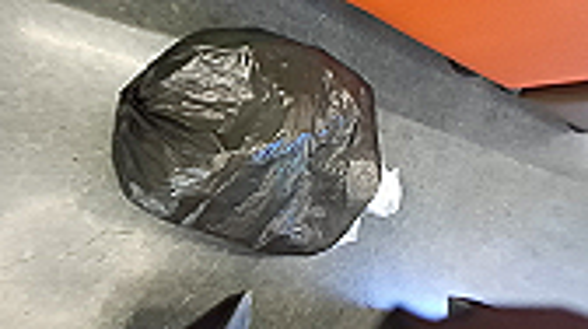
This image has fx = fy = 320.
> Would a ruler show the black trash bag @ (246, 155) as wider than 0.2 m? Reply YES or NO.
YES
